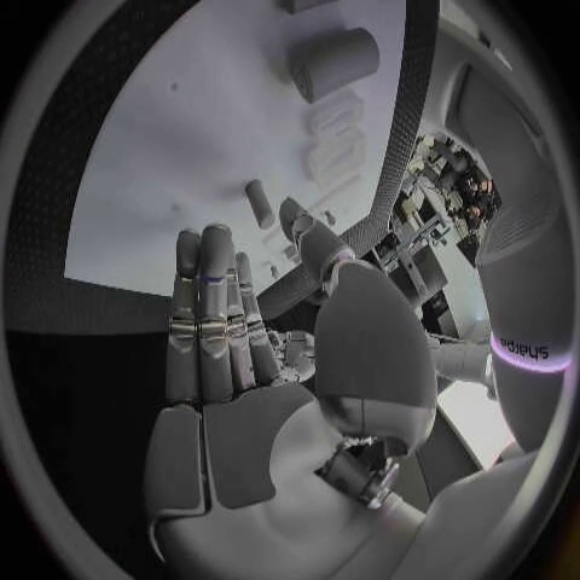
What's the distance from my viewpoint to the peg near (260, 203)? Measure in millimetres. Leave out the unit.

132

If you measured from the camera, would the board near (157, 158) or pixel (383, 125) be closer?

board near (157, 158)

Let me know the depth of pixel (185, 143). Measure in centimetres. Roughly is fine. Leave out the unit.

8

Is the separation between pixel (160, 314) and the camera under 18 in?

Yes

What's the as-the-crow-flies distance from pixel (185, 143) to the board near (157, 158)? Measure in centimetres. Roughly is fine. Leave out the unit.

2

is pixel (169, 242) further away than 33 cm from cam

No

